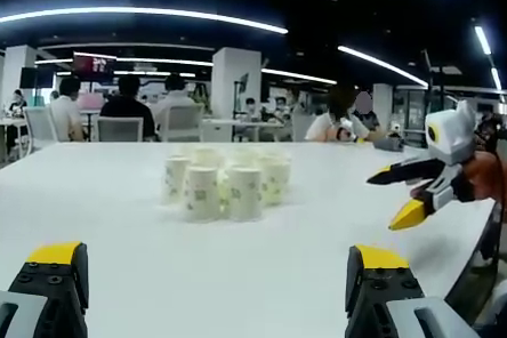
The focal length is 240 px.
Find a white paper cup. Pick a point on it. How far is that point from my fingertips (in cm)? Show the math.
Where the fingertips would meet: at (218, 232), depth ≈ 12.4 cm
White paper cup: at (244, 201), depth ≈ 37.7 cm
Ahead = object depth - fingertip depth = 37.7 - 12.4 = 25.3 cm
Right of the fingertips ≈ 3.7 cm
Down from the fingertips ≈ 4.9 cm
Straight-line distance = √(ahead² + right² + down²) = √(25.3² + 3.7² + 4.9²) = 26.0 cm
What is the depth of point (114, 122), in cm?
193.0
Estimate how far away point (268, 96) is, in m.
4.884
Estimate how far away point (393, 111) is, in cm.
445.6
